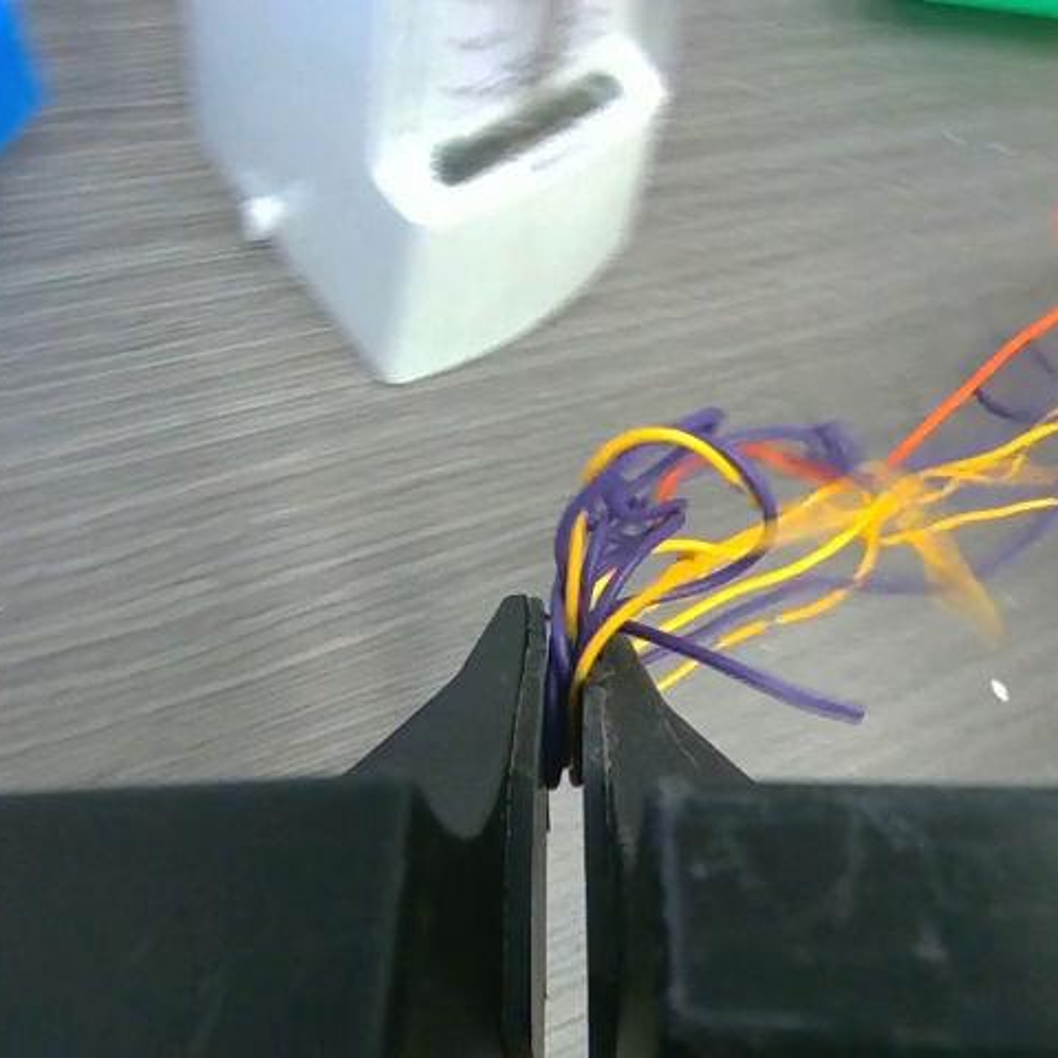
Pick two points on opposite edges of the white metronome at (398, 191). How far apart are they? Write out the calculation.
True size ≈ 11.1 cm
Edges: (234, 191), (640, 191)
Size in the image = 640 - 234 = 406 px
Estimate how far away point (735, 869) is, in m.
0.036
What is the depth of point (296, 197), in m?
0.239
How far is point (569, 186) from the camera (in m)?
0.232
